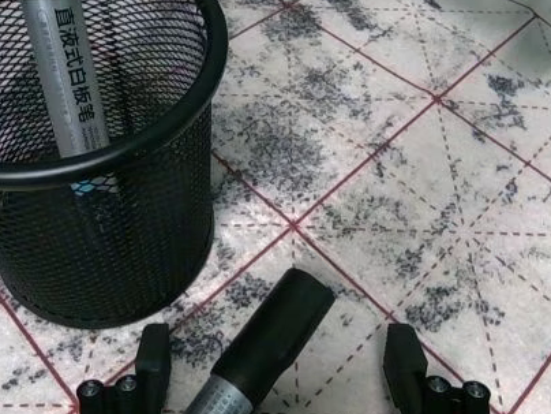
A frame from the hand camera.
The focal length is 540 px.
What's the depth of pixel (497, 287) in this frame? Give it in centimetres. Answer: About 20.9 centimetres from the camera.
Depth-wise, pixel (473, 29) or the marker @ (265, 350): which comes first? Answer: The marker @ (265, 350), I think.
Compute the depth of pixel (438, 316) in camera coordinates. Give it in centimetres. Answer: 20.1 centimetres, roughly.
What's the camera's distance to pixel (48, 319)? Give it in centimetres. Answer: 18.3 centimetres, roughly.
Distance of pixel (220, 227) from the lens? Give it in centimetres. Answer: About 21.2 centimetres from the camera.
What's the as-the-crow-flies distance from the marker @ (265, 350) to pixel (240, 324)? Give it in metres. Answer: ~0.023 metres
